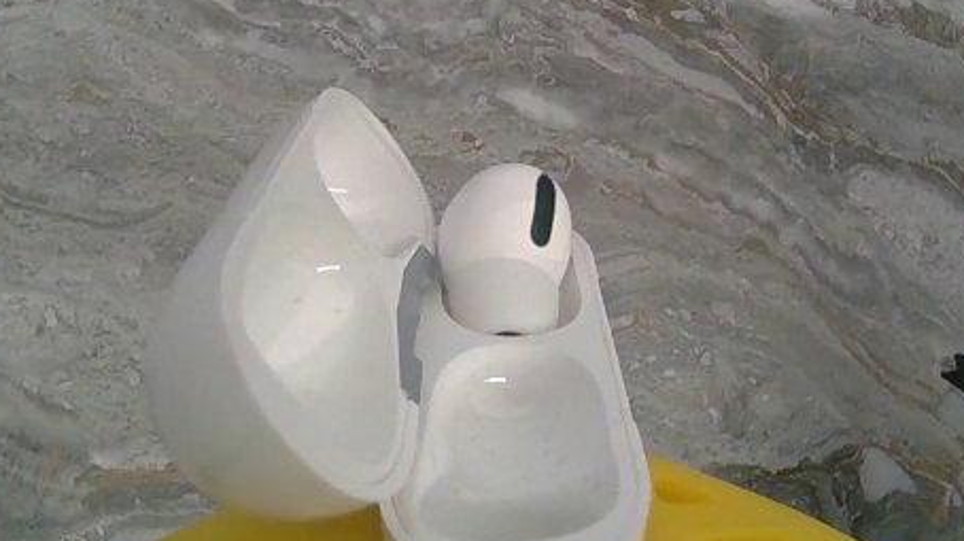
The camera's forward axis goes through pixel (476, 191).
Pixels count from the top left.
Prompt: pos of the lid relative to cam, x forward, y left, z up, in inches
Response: (2.4, 0.6, -0.4)

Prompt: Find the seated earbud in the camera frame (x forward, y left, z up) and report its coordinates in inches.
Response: (3.1, -0.1, -0.2)

